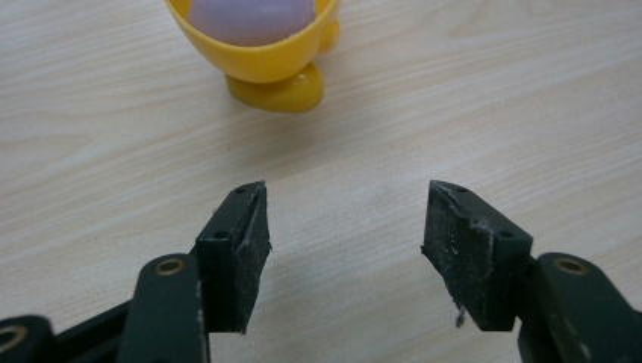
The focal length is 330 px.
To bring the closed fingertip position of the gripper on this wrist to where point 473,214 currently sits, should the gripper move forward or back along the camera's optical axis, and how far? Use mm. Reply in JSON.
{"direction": "back", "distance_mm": 34}

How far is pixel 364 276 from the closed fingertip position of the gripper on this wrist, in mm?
32

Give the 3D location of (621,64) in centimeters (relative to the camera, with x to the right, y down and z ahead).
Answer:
(16.7, -6.5, 18.2)

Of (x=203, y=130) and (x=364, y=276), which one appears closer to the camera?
(x=364, y=276)

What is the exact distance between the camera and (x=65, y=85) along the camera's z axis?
167mm

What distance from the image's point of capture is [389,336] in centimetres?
11.6

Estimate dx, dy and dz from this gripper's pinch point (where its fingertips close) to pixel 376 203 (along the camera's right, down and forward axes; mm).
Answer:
(14, 2, 27)

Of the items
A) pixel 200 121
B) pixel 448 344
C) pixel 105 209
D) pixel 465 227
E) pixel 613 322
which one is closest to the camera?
pixel 613 322

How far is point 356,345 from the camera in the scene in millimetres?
115

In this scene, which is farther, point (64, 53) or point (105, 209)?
point (64, 53)

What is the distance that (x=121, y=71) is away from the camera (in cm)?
17.3

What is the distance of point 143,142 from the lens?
0.153 m

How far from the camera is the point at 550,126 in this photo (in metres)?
0.161

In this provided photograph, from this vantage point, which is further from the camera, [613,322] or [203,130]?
[203,130]

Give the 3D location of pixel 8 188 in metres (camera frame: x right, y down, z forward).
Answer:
(-0.135, 0.003, 0.141)

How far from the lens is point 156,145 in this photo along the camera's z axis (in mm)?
152

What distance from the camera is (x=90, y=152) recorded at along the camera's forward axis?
5.90 inches

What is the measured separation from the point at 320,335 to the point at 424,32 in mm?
172

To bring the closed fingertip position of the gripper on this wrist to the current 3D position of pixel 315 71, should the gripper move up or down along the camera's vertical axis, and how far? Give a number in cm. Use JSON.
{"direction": "up", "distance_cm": 6.0}

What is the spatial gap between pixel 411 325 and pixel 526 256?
0.202 feet

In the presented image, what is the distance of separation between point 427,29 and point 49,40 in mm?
216

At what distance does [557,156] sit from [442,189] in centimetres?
9.7

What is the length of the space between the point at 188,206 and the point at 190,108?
0.177ft

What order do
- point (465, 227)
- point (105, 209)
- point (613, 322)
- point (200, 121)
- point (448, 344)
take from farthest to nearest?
point (200, 121)
point (105, 209)
point (448, 344)
point (465, 227)
point (613, 322)

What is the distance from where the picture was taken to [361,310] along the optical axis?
0.120 meters

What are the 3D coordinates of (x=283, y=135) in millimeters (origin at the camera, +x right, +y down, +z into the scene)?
(-18, -22, 156)

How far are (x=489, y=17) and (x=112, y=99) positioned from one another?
219mm
